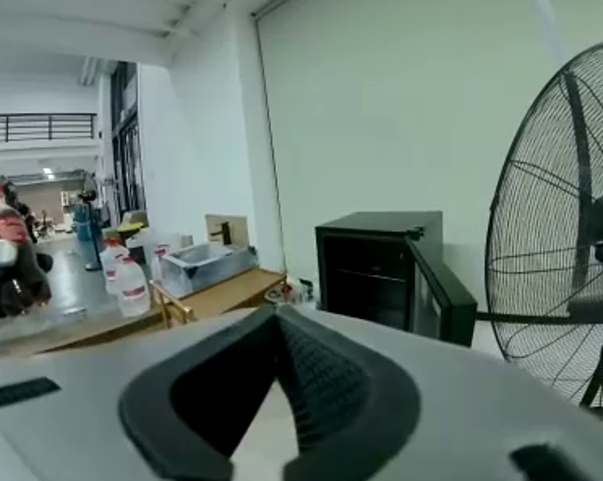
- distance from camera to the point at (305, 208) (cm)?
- Approximately 164.1 centimetres.
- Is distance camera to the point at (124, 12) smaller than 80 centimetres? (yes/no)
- no
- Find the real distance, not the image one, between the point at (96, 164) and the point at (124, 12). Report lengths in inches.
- They're about 237.8 inches apart.
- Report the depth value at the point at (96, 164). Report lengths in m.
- That's 5.390 metres.
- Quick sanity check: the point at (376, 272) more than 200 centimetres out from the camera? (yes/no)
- no
